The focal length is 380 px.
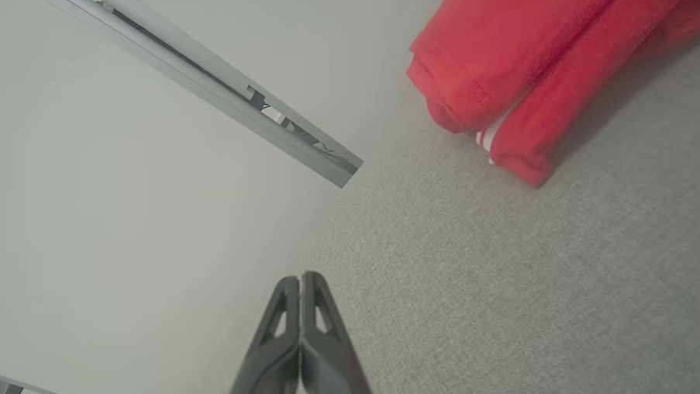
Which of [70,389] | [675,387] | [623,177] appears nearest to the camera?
[675,387]

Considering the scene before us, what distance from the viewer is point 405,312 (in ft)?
0.81

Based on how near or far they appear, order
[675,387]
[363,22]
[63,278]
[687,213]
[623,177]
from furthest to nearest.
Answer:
[63,278] > [363,22] > [623,177] > [687,213] > [675,387]

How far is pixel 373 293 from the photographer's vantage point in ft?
0.94

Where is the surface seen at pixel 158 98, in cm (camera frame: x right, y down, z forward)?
(-33.8, -17.6, 66.8)

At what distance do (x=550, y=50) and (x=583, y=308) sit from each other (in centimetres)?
12.3

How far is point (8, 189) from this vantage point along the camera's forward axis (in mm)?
668

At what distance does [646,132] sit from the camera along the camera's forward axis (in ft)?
0.65

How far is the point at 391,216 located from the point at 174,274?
0.66 metres

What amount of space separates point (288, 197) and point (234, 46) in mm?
285

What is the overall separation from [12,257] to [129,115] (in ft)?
1.42

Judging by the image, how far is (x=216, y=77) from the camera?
0.68m

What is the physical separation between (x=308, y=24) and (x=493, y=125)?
1.642ft

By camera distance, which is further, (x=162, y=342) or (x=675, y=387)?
(x=162, y=342)

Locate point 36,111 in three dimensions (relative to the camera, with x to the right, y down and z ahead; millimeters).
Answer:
(-552, -157, 630)

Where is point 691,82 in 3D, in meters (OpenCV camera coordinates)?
(0.151, -0.050, 0.194)

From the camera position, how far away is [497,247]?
0.22 m

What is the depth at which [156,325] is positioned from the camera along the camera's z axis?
2.810ft

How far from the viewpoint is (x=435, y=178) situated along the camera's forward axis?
0.31 metres

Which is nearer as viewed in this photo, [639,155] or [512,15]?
[639,155]

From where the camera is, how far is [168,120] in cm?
68.5

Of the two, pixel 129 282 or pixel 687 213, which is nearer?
pixel 687 213

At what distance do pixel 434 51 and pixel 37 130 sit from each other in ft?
2.35
